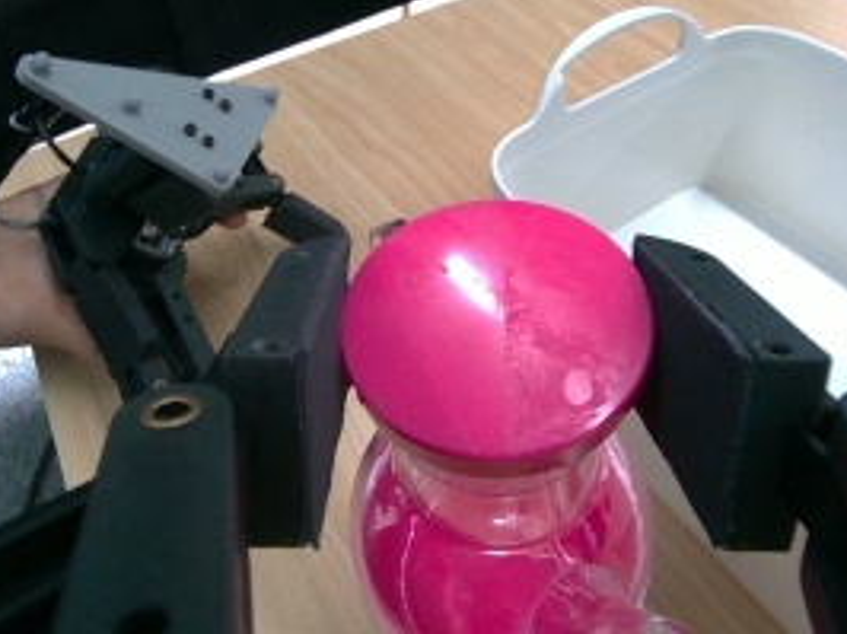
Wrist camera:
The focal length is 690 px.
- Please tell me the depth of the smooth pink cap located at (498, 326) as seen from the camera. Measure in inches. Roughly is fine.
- Its depth is about 3 in.
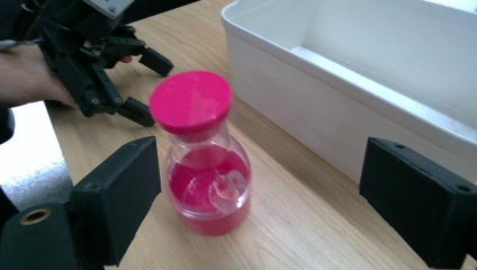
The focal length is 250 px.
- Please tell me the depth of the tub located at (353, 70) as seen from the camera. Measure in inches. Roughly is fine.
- Its depth is about 13 in.
